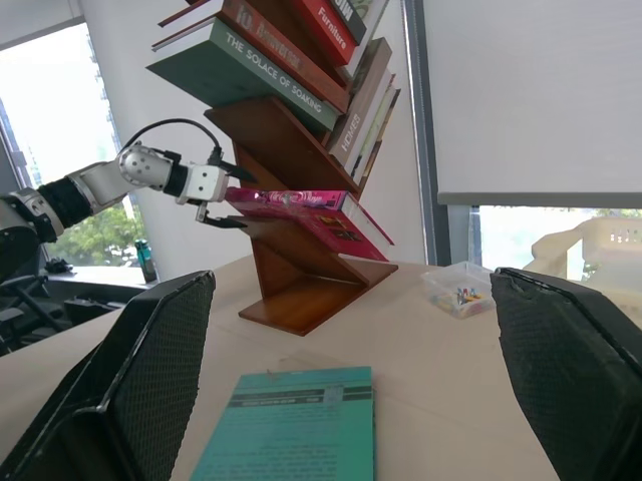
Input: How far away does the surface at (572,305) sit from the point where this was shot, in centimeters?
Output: Approximately 7.3 centimetres
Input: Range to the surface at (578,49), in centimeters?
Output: Approximately 70.6 centimetres
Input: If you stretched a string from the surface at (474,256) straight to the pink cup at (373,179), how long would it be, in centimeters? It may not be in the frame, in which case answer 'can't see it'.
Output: can't see it
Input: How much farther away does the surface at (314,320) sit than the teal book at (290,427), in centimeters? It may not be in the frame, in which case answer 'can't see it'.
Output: Approximately 23.0 centimetres
